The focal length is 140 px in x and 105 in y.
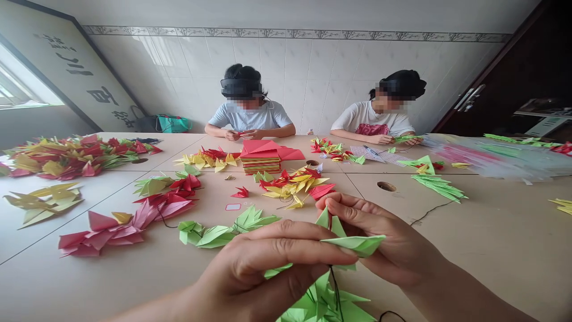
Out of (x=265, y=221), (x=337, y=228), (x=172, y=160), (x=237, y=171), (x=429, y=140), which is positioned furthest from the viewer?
(x=429, y=140)

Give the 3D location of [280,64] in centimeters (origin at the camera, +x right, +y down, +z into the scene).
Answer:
(-0.8, -133.0, 145.7)

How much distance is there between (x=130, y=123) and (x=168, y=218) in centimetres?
230.0

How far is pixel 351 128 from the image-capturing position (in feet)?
3.328

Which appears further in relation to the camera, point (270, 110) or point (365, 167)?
point (270, 110)

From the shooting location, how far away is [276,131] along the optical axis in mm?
833

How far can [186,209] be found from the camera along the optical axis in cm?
35.2

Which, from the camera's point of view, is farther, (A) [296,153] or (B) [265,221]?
(A) [296,153]

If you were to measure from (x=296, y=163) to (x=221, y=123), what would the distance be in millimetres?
682

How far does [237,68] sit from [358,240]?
33.96 inches

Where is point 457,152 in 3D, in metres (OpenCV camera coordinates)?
(0.826, -0.055, 0.658)

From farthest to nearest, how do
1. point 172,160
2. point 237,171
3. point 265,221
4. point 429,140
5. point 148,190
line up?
1. point 429,140
2. point 172,160
3. point 237,171
4. point 148,190
5. point 265,221

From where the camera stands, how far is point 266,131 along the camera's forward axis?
0.777 metres

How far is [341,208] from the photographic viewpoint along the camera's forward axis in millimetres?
141

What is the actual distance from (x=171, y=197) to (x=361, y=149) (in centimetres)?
82.1

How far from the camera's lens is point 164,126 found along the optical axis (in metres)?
1.796

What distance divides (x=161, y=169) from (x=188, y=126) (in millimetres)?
1682

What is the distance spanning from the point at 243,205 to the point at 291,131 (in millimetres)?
691

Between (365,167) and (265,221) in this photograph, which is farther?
(365,167)

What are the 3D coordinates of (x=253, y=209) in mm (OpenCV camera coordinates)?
(-63, 142, 315)

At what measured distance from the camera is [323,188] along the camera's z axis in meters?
0.409

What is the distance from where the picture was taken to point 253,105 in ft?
2.527

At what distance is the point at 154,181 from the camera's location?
16.01 inches
